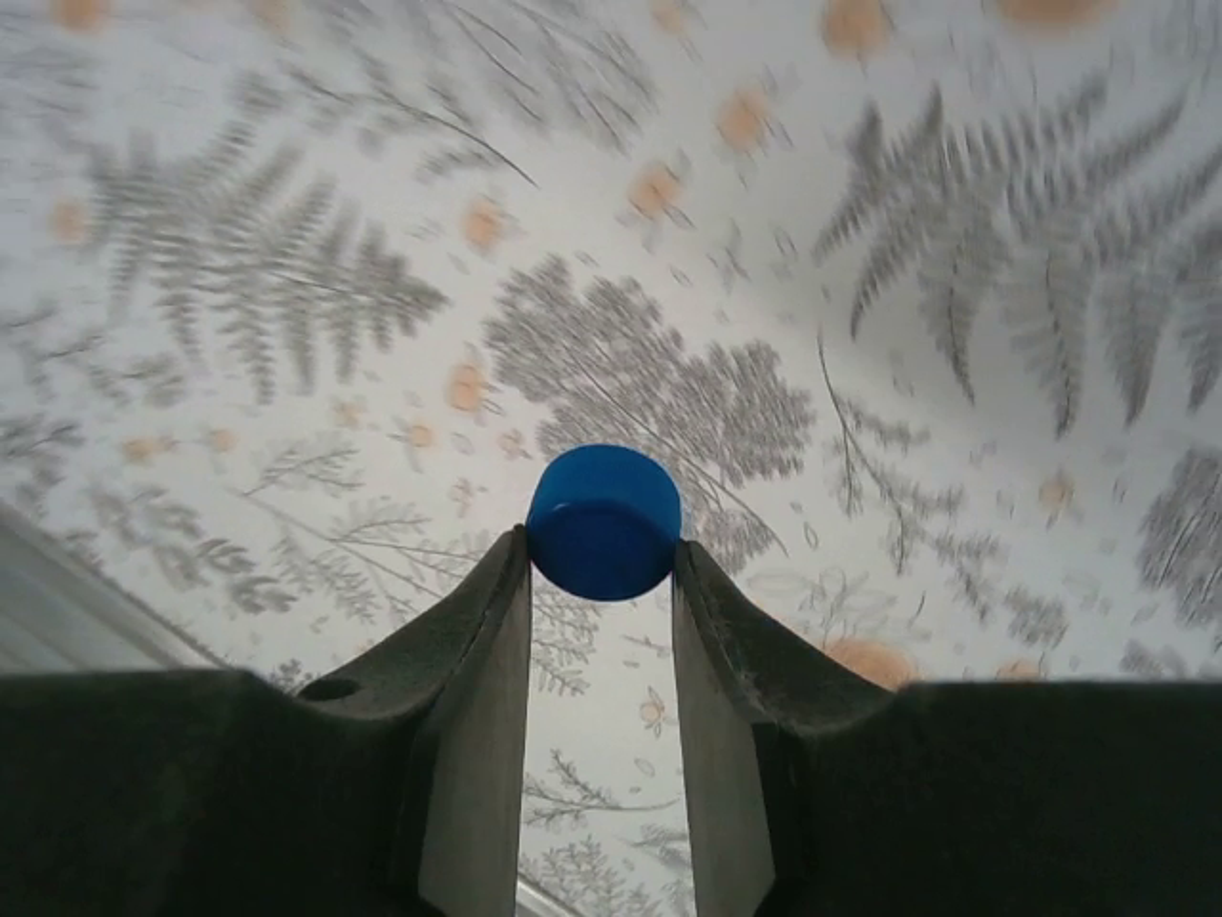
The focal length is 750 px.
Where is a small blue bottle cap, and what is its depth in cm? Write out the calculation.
Position in the image: (604, 520)
Edge pixels: (604, 446), (604, 600)
Size in the image = 600 - 446 = 154 px
Physical size ~ 3.0 cm
Depth = focal length * physical size / size in the image = 750 * 3.0 / 154 = 14.6 cm
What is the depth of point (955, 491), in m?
0.248
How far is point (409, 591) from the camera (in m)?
0.299
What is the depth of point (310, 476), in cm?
29.9
